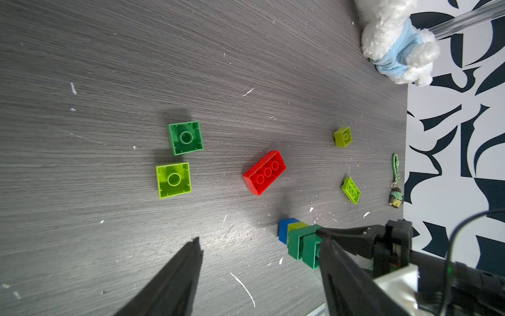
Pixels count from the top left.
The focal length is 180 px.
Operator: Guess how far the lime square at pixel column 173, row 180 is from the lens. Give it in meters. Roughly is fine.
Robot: 0.19 meters
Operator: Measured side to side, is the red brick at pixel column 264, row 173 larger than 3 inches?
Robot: no
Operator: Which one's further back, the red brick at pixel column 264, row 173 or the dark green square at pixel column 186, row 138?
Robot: the red brick
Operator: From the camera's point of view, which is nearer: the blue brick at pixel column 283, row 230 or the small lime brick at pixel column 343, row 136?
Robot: the blue brick
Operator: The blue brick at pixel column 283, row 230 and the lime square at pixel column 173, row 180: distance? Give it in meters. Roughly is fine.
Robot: 0.19 meters
